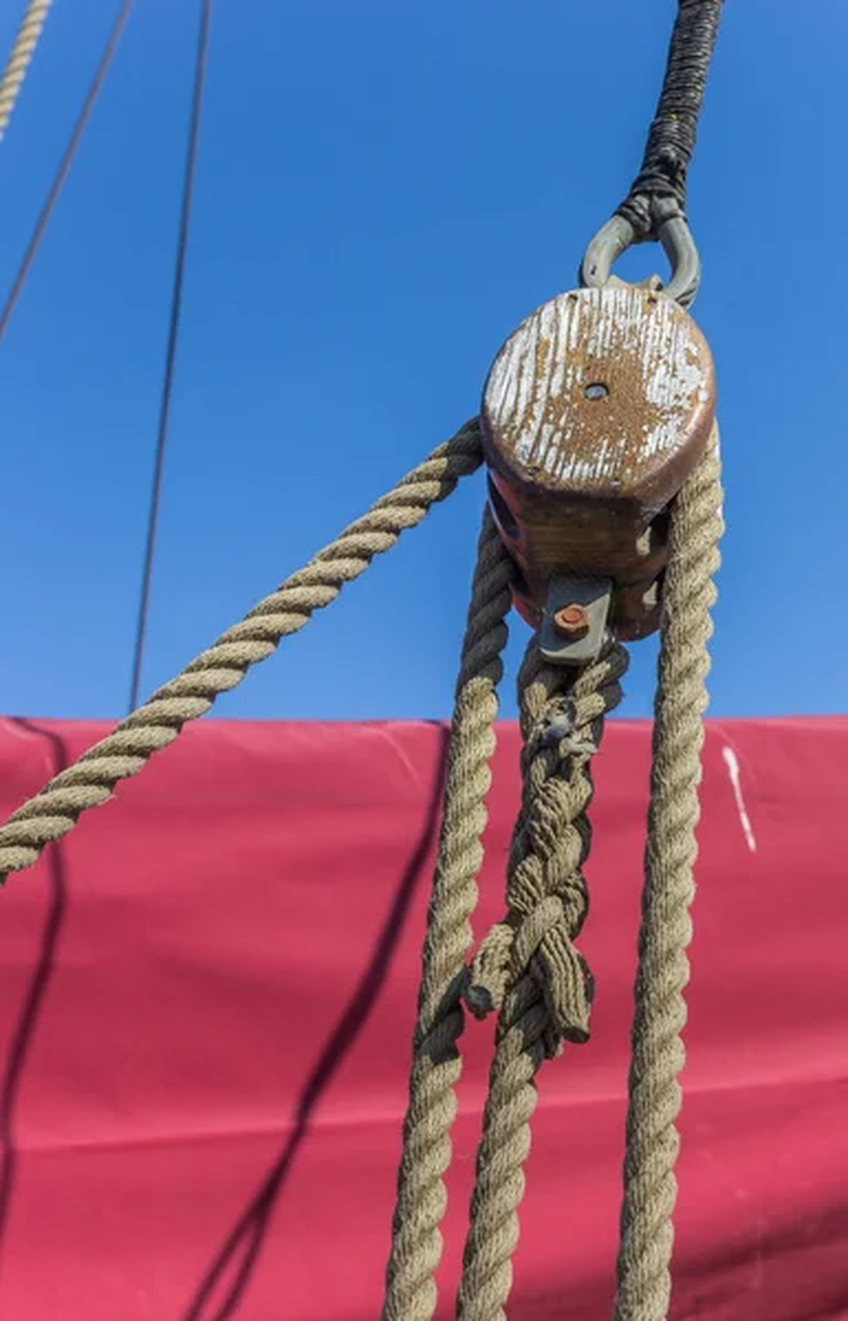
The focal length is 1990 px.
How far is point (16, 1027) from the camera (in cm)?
185.1
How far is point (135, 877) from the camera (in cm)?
190.1
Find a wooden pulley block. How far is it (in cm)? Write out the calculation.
Position in the image: (595, 456)
Edge pixels: (569, 659), (617, 285)
Apparent span = √((617 − 569)² + (659 − 285)²) = 377 px
True span ≈ 25.0 cm
Distance = focal length × true span / apparent span = 1990 × 25.0 / 377 = 132.0 cm
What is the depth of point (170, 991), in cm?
189.3
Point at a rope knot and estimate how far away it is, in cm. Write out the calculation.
Position in the image: (538, 963)
Edge pixels: (501, 923), (584, 1040)
Apparent span = √((584 − 501)² + (1040 − 923)²) = 143 px
True span ≈ 8.6 cm
Distance = focal length × true span / apparent span = 1990 × 8.6 / 143 = 119.7 cm
